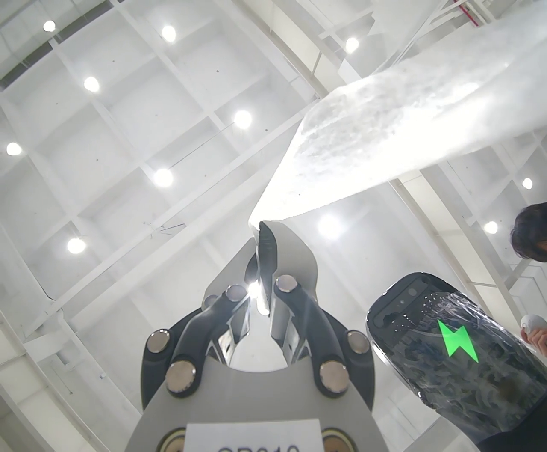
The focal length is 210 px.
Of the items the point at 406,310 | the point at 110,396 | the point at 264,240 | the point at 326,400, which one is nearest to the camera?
the point at 326,400

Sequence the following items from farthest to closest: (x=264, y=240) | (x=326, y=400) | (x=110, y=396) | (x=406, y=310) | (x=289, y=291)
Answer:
(x=110, y=396), (x=406, y=310), (x=264, y=240), (x=289, y=291), (x=326, y=400)

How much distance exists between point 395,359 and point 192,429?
1.142 feet

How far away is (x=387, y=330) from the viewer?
12.03 inches

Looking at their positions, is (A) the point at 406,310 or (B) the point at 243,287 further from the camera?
(A) the point at 406,310

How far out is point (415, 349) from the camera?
0.273 m

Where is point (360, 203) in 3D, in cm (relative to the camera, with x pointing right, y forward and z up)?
(169.0, 372.7, 44.7)

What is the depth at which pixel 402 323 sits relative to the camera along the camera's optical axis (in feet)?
0.972

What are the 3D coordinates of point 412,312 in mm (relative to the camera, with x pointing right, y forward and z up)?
(217, 301, -126)

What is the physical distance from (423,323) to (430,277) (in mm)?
84

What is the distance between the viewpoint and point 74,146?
149.64 inches

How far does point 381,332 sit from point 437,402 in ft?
0.340

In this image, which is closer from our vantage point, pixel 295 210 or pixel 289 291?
pixel 289 291

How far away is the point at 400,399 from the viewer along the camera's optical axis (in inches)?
152.25

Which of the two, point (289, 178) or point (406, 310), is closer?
point (289, 178)

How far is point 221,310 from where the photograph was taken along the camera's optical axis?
0.254 ft

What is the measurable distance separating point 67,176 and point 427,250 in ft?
23.046

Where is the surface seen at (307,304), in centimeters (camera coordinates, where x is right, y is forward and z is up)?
(1.5, 7.9, -2.9)

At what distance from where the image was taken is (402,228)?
3.722m

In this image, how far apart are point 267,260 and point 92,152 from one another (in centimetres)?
529.3

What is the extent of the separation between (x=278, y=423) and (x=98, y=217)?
517.9 centimetres

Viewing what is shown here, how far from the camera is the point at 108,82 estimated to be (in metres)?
3.809

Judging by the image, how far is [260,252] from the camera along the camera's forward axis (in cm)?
10.6
